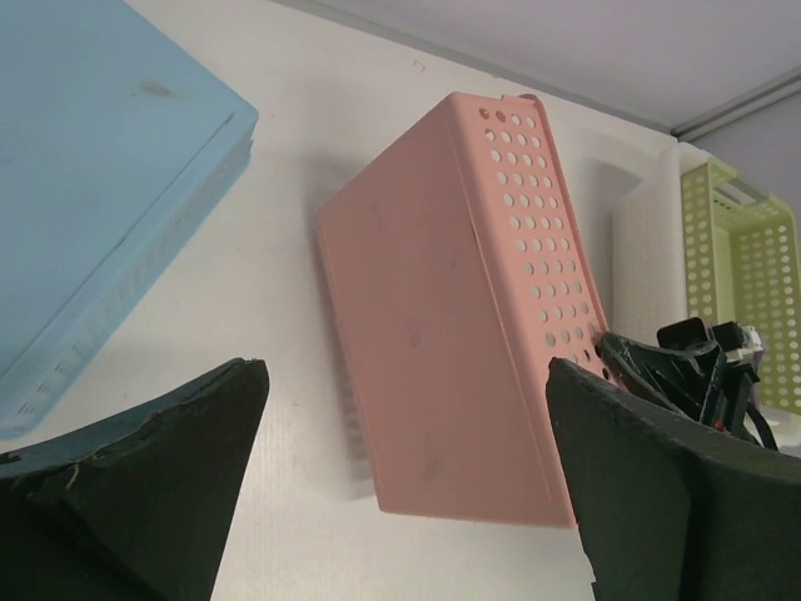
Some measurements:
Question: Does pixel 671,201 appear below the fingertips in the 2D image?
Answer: no

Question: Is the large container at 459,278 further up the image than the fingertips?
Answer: yes

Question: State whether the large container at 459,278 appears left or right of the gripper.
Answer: right

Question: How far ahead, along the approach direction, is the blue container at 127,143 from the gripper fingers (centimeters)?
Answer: 19.9 centimeters

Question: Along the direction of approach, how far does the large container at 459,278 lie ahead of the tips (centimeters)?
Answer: 13.0 centimeters

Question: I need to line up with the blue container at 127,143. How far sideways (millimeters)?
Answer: left 181 millimeters

